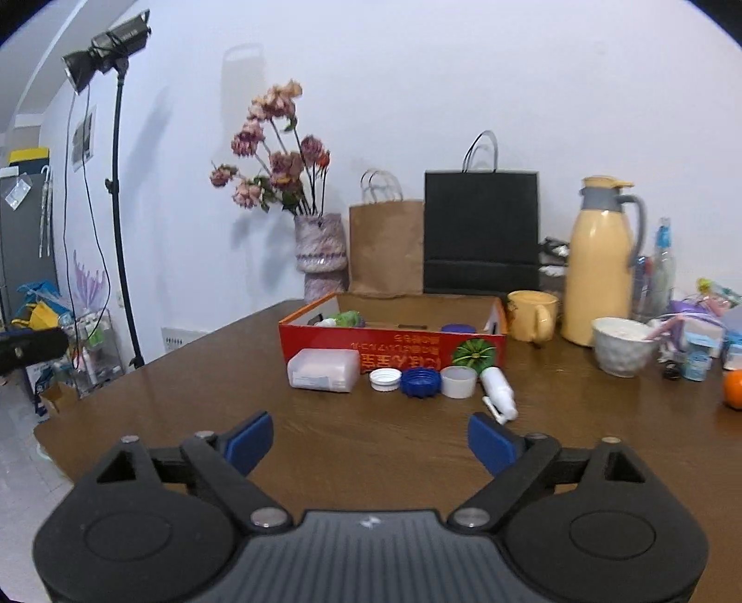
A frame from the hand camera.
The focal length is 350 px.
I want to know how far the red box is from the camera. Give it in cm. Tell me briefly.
About 45.7 centimeters.
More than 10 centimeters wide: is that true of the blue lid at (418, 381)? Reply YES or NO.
NO
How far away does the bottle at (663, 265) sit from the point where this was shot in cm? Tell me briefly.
Estimated at 58.2 centimeters.
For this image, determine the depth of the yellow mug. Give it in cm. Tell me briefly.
Somewhere near 56.2 centimeters.
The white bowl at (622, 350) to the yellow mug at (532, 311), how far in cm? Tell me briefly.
Roughly 19.1 centimeters in a straight line.
